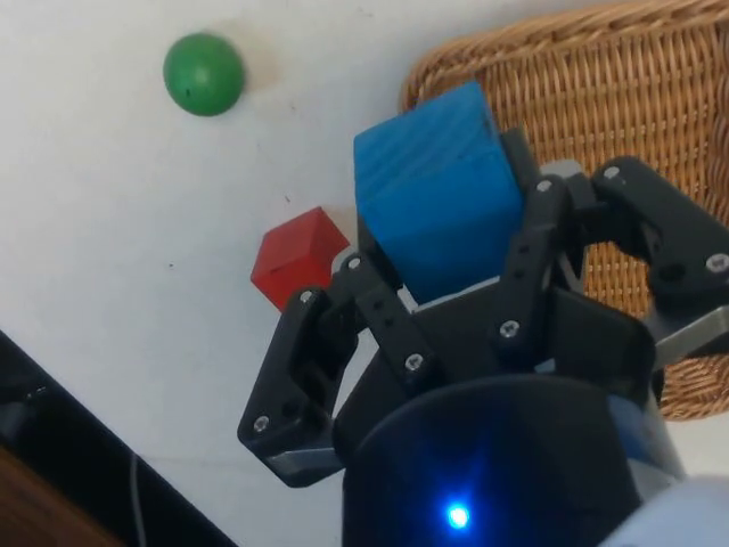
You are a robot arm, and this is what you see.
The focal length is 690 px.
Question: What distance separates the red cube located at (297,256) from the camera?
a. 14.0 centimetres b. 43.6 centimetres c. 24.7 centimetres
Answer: b. 43.6 centimetres

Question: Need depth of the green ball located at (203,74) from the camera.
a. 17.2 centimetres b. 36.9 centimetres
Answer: b. 36.9 centimetres

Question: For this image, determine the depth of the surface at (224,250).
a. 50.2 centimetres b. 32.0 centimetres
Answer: a. 50.2 centimetres

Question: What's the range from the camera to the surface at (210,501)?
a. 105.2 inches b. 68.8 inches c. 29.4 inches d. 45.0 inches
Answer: c. 29.4 inches

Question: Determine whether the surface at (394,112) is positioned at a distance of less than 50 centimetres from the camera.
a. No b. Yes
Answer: b. Yes

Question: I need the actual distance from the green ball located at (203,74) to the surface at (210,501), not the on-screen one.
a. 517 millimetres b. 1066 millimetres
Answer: a. 517 millimetres

